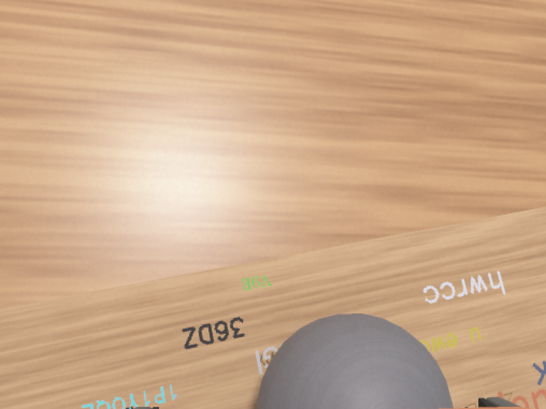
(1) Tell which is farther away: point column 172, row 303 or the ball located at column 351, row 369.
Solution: point column 172, row 303
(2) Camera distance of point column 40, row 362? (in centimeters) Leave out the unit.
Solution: 18.7
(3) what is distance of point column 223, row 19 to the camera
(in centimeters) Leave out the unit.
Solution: 23.4
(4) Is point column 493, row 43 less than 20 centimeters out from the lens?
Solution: No
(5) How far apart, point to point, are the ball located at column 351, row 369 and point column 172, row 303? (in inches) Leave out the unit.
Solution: 3.3
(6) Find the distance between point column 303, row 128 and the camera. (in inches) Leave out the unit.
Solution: 9.0
